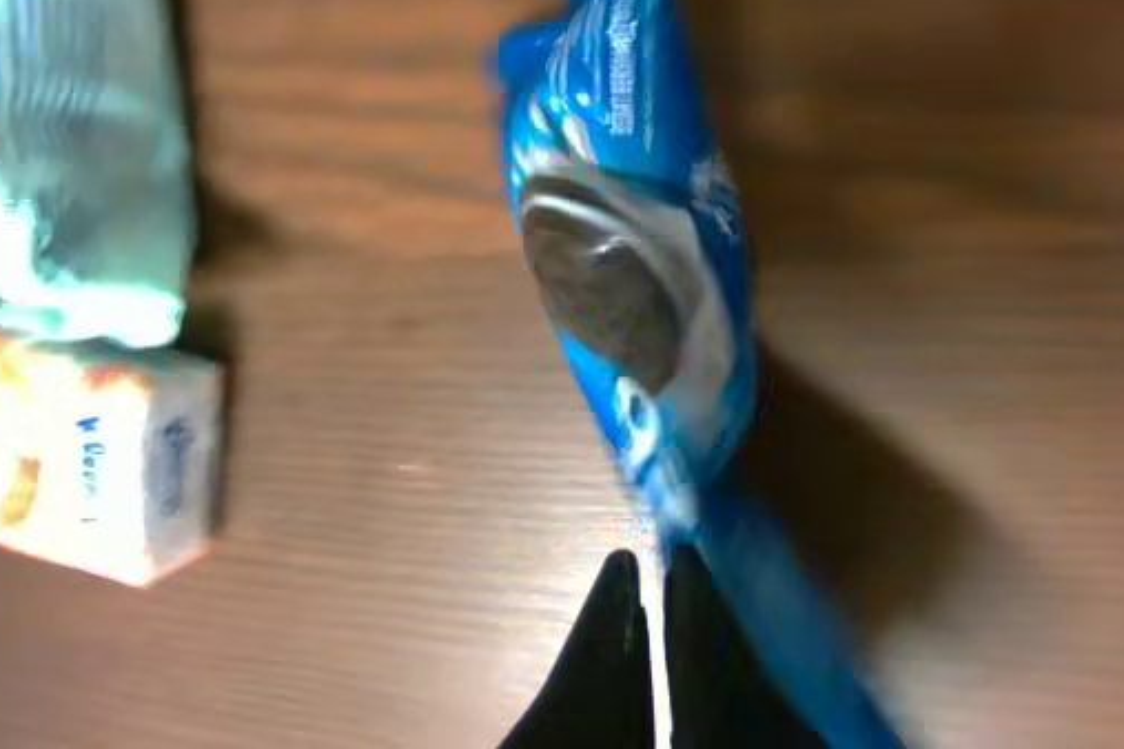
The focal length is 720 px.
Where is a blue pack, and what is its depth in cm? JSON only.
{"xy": [624, 196], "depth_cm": 9.9}
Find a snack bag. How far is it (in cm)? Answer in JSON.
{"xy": [60, 180], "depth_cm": 15.6}
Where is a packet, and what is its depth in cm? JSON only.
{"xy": [72, 428], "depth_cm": 17.0}
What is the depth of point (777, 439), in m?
0.169
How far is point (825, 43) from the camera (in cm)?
16.1
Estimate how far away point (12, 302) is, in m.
0.157
